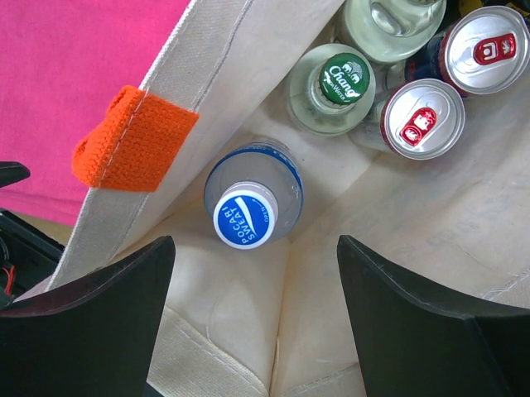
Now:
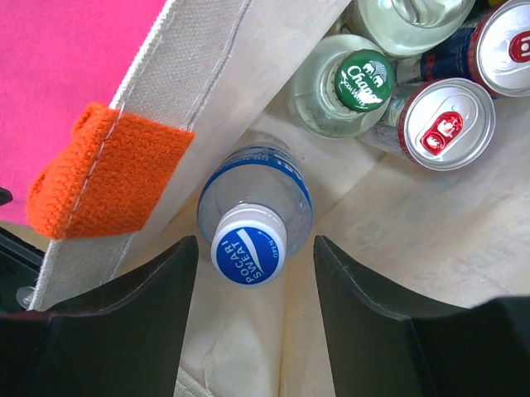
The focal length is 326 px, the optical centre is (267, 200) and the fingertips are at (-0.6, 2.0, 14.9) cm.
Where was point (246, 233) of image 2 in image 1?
[243, 200]
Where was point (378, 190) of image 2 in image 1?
[372, 187]
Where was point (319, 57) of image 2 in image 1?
[310, 63]
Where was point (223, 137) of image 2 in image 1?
[224, 125]
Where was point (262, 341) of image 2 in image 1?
[256, 305]
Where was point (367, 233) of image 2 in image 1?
[360, 223]
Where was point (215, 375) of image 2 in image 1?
[215, 329]
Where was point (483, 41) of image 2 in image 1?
[450, 47]
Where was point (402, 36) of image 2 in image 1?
[384, 45]
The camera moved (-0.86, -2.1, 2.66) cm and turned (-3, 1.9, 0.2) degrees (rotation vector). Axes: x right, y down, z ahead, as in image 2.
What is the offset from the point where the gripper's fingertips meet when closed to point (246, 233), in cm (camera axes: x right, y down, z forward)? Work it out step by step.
In image 1: (243, 200)
Lens distortion: small
With the camera's turn undone = (243, 200) rotated by (3, -1.9, -0.2) degrees = (232, 183)
Disparity in y = 183 - 233 = -50 px
Pixels from centre = 183 - 200 = -17 px
Depth = (focal length × move down - pixels from centre × move ahead) / disparity = (326 × (-2.1) - (-17) × 2.66) / (-50) = (-684.6 - (-45.22)) / (-50) = -639.38 / (-50) = 12.8 cm
Right of the camera = (x - centre x) × depth / focal length = (246 - 267) × 12.8 / 326 = -0.8 cm
Down from the camera = (y - centre y) × depth / focal length = (233 - 200) × 12.8 / 326 = 1.3 cm
Offset = (right, down, depth) - fingertips = (-0.8, 1.3, 12.8) - (-0.6, 2.0, 14.9) = (-0.2, -0.7, -2.1) cm
Between the fingers? no
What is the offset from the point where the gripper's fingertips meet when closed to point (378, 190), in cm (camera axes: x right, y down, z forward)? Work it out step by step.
In image 1: (372, 187)
Lens distortion: small
With the camera's turn undone = (372, 187) rotated by (3, -1.9, -0.2) degrees = (360, 170)
Disparity in y = 170 - 190 = -20 px
Pixels from centre = 170 - 200 = -30 px
Depth = (focal length × move down - pixels from centre × move ahead) / disparity = (326 × (-2.1) - (-30) × 2.66) / (-20) = (-684.6 - (-79.8)) / (-20) = -604.8 / (-20) = 30.2 cm
Right of the camera = (x - centre x) × depth / focal length = (378 - 267) × 30.2 / 326 = 10.3 cm
Down from the camera = (y - centre y) × depth / focal length = (190 - 200) × 30.2 / 326 = -0.9 cm
Offset = (right, down, depth) - fingertips = (10.3, -0.9, 30.2) - (-0.6, 2.0, 14.9) = (10.9, -2.9, 15.3) cm
Between the fingers? no
